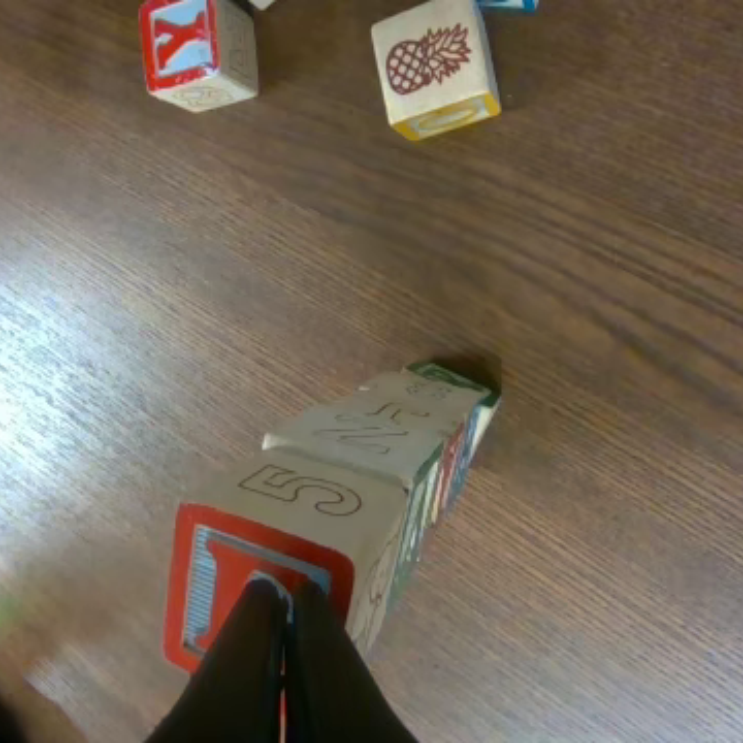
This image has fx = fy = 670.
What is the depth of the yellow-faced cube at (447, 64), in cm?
19.0
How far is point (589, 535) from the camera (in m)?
0.221
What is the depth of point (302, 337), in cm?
25.5
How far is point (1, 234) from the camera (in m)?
0.311
